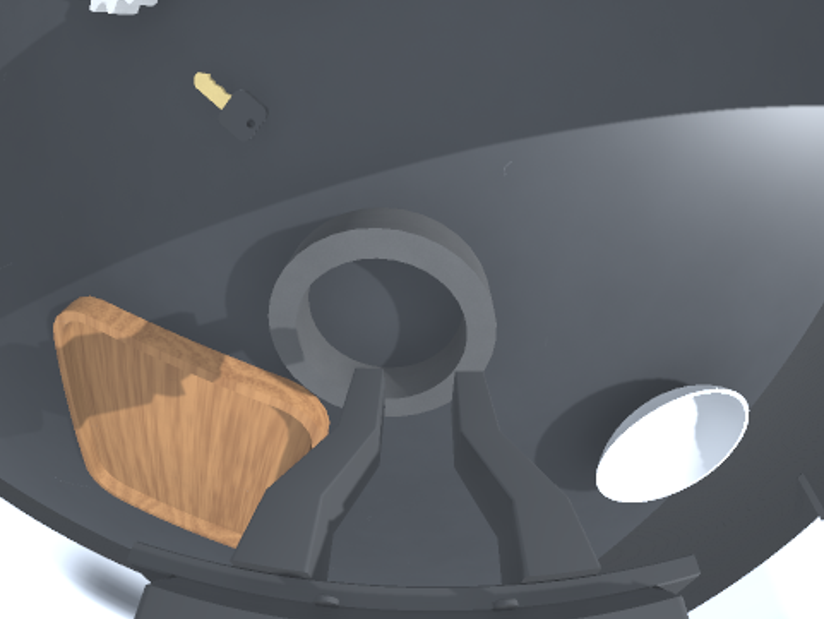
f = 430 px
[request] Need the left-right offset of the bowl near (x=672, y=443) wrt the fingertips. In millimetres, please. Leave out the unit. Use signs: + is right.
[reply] 180
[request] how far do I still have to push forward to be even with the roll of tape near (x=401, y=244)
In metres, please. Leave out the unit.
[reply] 0.052
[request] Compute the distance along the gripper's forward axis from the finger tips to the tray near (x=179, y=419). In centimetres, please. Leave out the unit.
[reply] 7.4
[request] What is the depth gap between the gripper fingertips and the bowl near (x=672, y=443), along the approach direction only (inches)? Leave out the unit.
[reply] 2.7
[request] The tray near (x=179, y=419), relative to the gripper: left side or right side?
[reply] left
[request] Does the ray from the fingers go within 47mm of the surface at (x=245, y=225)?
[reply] No
